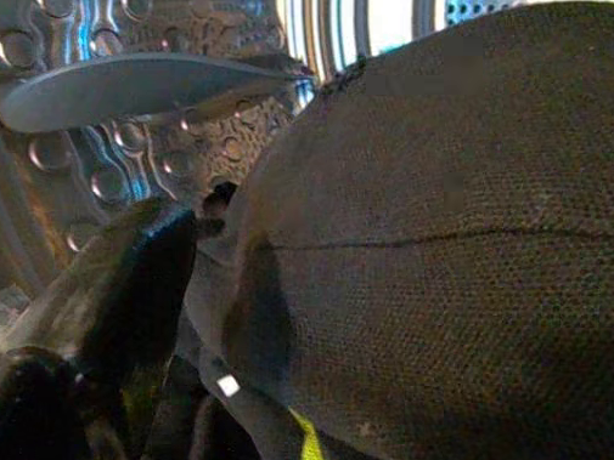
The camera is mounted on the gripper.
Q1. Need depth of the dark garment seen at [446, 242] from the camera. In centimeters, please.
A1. I'd estimate 7.0 cm.

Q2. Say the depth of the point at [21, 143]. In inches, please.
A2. 11.0 in or so.

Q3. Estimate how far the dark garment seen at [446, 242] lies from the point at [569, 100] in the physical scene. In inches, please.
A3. About 1.1 in.

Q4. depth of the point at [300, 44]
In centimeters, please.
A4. Looks like 50.9 cm.

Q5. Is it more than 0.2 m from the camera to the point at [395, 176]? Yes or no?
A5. no

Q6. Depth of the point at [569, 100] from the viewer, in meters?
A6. The camera is 0.071 m from the point at [569, 100].

